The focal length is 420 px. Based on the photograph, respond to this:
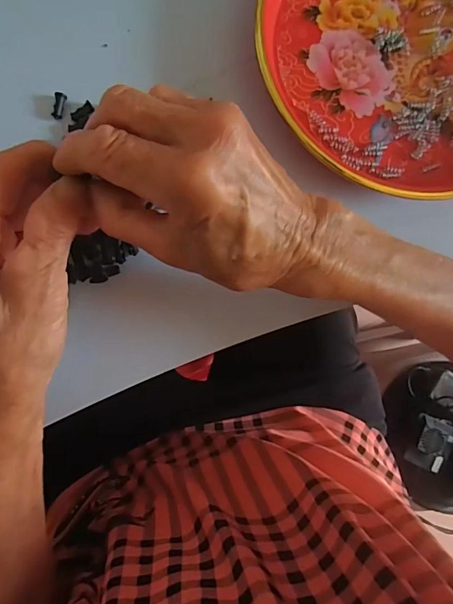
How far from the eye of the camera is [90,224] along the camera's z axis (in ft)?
0.637

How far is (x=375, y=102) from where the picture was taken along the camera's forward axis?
29.7cm

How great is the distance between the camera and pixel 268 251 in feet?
0.607

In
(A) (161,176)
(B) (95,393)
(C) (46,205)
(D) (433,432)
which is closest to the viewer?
(A) (161,176)

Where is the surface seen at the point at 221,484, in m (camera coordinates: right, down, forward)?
(-0.004, 0.140, 0.331)

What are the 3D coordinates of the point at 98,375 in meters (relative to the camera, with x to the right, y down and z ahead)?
(-0.084, 0.048, 0.273)

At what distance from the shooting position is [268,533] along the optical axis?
0.270m

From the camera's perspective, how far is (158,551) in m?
0.270

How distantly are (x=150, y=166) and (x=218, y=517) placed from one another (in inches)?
8.68

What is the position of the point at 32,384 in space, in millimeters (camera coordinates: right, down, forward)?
(-84, 36, 180)

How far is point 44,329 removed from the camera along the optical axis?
0.176 meters

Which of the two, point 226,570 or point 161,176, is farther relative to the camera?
point 226,570

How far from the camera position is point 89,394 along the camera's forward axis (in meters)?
0.269

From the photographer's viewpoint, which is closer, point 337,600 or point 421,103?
point 337,600

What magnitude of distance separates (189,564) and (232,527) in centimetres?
3.1

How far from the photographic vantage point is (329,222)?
8.05 inches

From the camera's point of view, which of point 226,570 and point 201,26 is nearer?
point 226,570

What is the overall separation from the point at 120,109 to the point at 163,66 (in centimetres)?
14.8

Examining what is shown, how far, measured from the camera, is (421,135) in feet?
0.974

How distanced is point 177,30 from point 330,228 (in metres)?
0.197

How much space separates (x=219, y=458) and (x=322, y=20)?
1.154 ft

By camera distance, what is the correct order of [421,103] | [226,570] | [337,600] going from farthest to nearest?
[421,103]
[226,570]
[337,600]

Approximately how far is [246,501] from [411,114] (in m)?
0.299
